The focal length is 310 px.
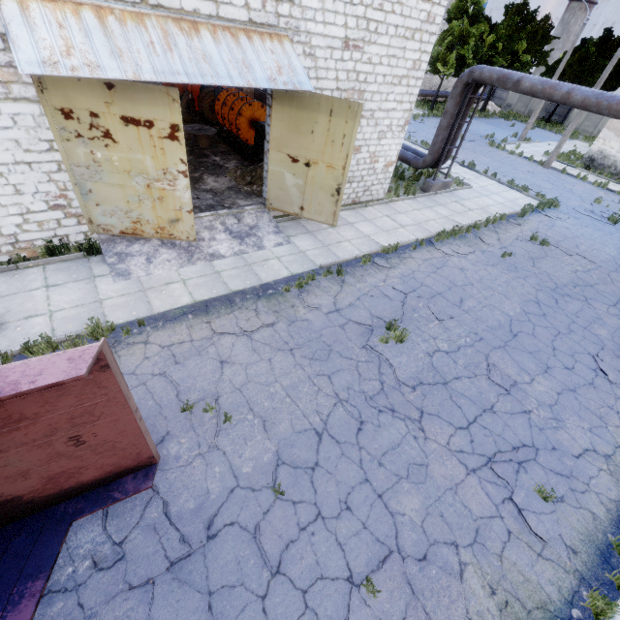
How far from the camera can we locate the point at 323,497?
17.1 feet

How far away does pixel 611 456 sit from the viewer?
6562 millimetres

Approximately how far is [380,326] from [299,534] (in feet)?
16.9

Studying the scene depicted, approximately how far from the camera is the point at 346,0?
8.73m

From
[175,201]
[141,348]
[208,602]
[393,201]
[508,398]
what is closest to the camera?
[208,602]

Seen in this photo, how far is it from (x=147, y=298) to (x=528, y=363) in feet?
33.1

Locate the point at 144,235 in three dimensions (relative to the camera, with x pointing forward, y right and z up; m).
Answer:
(9.10, -4.85, 2.18)

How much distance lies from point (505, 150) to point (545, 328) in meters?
24.0

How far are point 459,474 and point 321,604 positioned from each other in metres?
3.23

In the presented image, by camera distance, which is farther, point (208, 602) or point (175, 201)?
point (175, 201)

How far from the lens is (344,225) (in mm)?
12391

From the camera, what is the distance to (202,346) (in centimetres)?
711

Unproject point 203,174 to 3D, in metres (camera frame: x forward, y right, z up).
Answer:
(13.16, -4.50, 5.74)

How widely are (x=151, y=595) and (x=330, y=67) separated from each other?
12.9m

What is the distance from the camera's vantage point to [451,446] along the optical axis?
6219mm

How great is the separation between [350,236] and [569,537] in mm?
9734

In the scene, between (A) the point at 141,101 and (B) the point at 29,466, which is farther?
(A) the point at 141,101

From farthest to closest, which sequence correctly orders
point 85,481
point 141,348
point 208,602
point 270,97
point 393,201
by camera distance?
point 393,201
point 270,97
point 141,348
point 85,481
point 208,602

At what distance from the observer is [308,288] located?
9.19m

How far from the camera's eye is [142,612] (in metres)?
3.94

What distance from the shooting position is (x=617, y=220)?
1683 centimetres

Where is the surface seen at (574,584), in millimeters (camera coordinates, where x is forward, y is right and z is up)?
(4840, 4137, -4288)

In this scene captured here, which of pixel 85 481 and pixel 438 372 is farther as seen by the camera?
pixel 438 372
